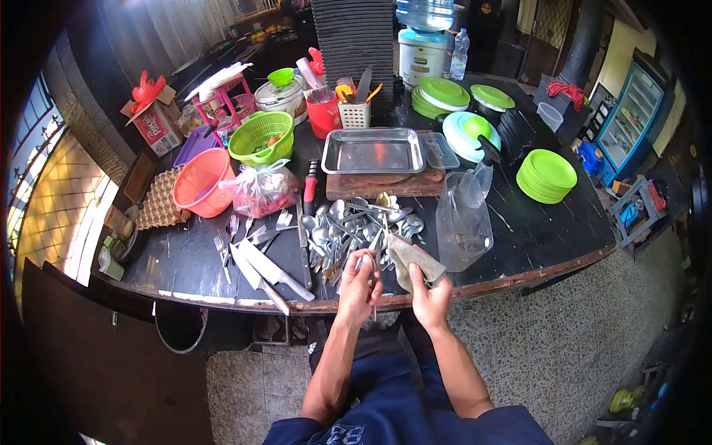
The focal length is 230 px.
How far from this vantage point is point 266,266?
585 millimetres

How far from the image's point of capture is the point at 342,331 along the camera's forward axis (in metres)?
0.38

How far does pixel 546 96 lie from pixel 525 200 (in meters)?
2.36

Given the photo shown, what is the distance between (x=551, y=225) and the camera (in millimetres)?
582

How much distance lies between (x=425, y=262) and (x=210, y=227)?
0.70 metres

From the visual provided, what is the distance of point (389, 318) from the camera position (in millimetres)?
1295

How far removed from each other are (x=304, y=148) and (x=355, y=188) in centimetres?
43.9

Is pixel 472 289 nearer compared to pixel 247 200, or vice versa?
pixel 472 289

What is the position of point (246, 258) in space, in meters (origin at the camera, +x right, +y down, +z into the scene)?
(-0.326, 0.109, 0.603)

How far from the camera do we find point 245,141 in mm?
760

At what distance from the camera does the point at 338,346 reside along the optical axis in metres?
0.38

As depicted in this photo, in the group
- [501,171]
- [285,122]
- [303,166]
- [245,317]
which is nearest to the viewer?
[501,171]

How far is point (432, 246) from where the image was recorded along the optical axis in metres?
0.60

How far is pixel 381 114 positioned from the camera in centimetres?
88.5

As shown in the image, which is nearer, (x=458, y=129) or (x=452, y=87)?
(x=458, y=129)

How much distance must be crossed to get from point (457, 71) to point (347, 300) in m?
1.28

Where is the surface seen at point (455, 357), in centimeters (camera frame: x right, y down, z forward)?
(17.7, 24.8, 33.3)

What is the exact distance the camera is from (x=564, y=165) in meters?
0.53

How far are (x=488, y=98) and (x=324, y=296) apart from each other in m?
1.03

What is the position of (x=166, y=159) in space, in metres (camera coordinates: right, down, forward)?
(-1.107, -0.356, 0.927)

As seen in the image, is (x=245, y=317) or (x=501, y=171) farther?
(x=245, y=317)

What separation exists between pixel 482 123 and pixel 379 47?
1.456 feet

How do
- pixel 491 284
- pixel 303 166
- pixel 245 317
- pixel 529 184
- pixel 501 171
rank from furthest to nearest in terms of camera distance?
pixel 245 317 → pixel 303 166 → pixel 501 171 → pixel 529 184 → pixel 491 284
